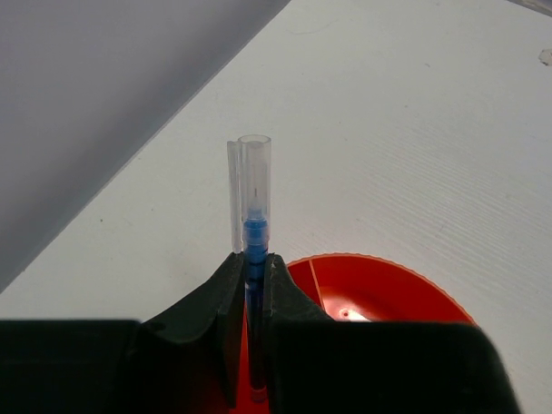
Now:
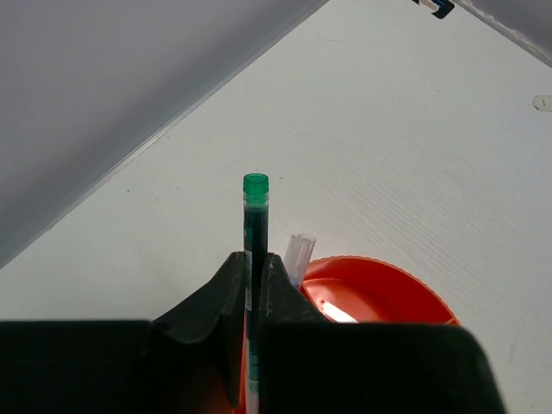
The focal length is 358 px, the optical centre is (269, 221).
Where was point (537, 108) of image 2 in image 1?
[545, 64]
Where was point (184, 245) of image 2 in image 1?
[162, 269]
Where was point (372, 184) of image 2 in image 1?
[364, 175]
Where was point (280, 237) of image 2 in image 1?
hidden
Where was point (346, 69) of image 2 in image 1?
[321, 60]
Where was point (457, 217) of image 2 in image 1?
[468, 197]
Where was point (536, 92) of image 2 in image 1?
[541, 47]
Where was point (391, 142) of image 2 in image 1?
[380, 127]
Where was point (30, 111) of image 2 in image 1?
out of view
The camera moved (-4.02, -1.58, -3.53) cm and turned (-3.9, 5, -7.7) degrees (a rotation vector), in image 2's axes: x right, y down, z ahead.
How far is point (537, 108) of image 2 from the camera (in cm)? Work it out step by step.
Same point in image 1: (545, 64)
Lens distortion: small
Without the rotation = (545, 64) rotated by (3.9, -5, 7.7) degrees = (524, 81)
Parallax in y = 81 - 108 = -27 px
Pixels from centre = 81 - 221 = -140 px
Depth = (focal length * move down - pixels from centre * move ahead) / parallax = (358 * (-1.58) - (-140) * (-3.53)) / (-27) = (-565.64 - 494.2) / (-27) = -1059.84 / (-27) = 39.3 cm
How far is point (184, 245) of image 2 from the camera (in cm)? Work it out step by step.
Same point in image 1: (162, 269)
Lens distortion: small
Without the rotation = (162, 269) rotated by (3.9, -5, 7.7) degrees = (124, 228)
Parallax in x = 124 - 184 = -60 px
Pixels from centre = 124 - 269 = -145 px
Depth = (focal length * move right - pixels from centre * move ahead) / parallax = (358 * (-4.02) - (-145) * (-3.53)) / (-60) = (-1439.16 - 511.85) / (-60) = -1951.01 / (-60) = 32.5 cm
